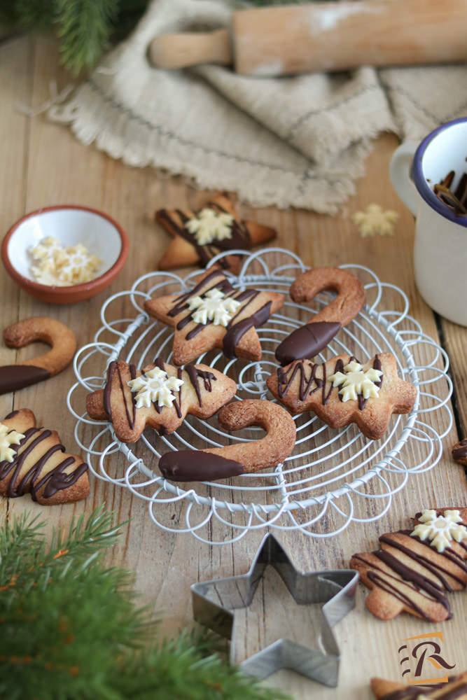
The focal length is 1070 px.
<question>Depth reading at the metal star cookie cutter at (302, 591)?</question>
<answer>approximately 547 mm</answer>
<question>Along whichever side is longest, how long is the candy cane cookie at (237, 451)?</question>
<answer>approximately 74 mm</answer>
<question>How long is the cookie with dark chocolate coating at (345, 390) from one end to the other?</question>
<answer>approximately 82 mm</answer>
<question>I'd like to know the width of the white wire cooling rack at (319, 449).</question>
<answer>approximately 216 mm</answer>
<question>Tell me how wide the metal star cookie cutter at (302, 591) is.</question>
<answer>approximately 72 mm</answer>
